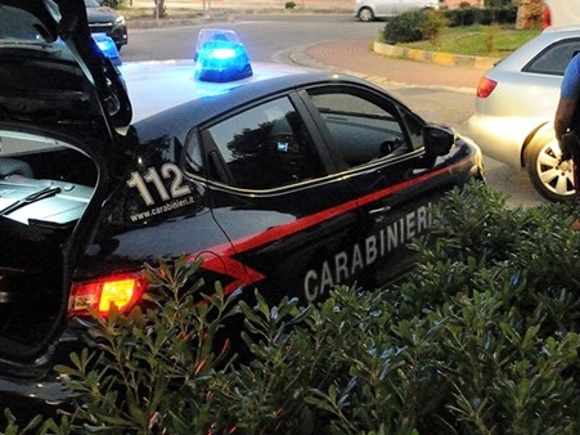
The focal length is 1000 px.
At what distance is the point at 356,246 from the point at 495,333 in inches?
79.2

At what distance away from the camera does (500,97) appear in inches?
336

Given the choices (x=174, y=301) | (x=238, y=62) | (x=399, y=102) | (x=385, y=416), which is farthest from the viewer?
(x=399, y=102)

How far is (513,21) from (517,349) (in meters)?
26.7

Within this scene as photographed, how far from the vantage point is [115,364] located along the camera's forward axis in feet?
7.58

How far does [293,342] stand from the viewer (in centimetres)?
219

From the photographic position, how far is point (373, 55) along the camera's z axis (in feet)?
70.3

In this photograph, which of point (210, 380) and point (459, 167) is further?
point (459, 167)

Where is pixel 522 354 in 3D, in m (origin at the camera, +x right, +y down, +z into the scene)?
(0.49, 0.29, 2.16)

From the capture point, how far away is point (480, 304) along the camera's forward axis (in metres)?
2.33

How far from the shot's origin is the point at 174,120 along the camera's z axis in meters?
3.66

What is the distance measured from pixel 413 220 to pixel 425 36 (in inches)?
734

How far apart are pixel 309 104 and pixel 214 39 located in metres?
0.57

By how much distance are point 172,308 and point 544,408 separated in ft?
2.88

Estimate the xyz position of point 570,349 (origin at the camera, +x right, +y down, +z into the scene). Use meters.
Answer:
(0.57, 0.27, 2.09)

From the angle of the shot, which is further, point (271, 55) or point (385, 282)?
point (271, 55)

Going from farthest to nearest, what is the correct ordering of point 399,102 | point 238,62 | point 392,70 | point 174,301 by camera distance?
point 392,70
point 399,102
point 238,62
point 174,301

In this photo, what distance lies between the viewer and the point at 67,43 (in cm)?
316

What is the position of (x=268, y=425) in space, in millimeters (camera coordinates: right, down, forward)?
(-44, 416, 2003)

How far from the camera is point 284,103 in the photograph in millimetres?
4246

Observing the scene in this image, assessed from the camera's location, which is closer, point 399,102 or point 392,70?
point 399,102

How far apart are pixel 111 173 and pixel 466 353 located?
1655 millimetres

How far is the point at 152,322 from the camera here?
2588 mm
